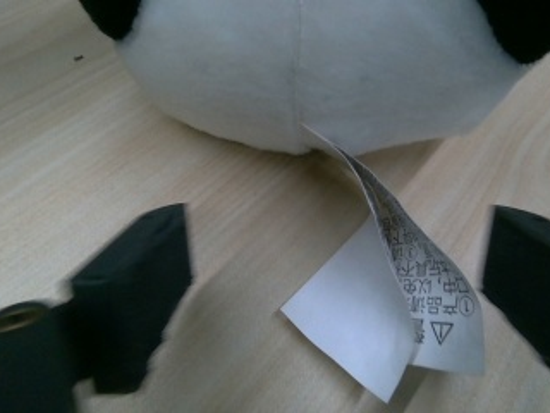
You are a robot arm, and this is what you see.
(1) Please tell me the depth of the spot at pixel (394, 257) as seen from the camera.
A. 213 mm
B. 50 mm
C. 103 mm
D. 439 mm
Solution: C
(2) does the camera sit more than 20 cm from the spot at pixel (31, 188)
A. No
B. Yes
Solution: A
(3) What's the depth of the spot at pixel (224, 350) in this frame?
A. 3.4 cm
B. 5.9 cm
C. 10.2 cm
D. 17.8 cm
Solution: C
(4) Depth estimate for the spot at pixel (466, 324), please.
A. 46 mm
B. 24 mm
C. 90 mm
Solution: C
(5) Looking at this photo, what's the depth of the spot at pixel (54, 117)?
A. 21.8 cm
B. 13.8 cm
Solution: B
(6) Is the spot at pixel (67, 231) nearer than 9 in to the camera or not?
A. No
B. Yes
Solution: B
